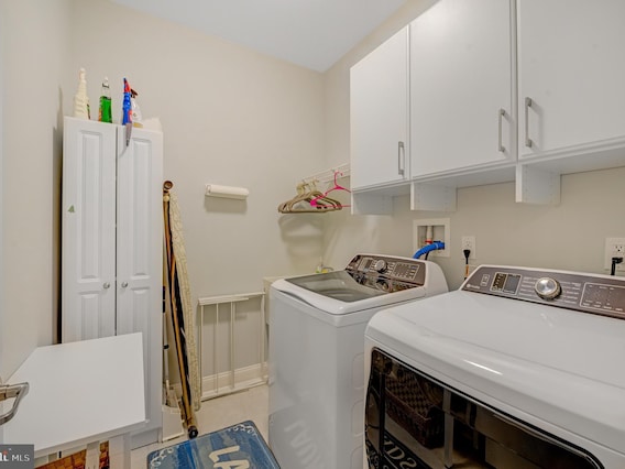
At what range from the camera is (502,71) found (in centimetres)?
108

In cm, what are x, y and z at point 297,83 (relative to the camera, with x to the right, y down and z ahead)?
(-14, -143, 271)

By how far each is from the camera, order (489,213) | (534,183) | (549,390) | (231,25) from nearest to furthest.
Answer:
(549,390)
(534,183)
(489,213)
(231,25)

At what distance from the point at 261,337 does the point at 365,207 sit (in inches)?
59.0

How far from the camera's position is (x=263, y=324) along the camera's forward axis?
2547mm

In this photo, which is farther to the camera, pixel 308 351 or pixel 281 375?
pixel 281 375

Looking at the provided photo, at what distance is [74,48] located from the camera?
1.84m

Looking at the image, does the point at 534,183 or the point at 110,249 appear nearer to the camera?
the point at 534,183

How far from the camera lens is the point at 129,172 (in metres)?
1.66

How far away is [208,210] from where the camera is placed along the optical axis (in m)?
2.32

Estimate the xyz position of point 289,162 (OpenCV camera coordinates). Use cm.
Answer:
(-21, -67, 269)

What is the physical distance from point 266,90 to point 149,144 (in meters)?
1.27

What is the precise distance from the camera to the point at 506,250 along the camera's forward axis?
4.67 ft

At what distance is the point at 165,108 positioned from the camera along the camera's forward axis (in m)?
2.14

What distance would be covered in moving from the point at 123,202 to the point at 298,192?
1446 mm

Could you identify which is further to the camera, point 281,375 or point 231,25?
point 231,25

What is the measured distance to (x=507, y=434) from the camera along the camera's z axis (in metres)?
0.63

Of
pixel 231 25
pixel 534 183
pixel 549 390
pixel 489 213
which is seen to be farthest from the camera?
pixel 231 25

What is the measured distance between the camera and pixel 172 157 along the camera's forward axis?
217cm

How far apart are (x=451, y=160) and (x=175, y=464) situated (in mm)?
2080

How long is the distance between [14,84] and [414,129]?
170 centimetres

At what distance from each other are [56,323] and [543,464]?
2.12 m

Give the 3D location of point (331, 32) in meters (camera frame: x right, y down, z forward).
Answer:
(0.15, -1.57, 2.23)
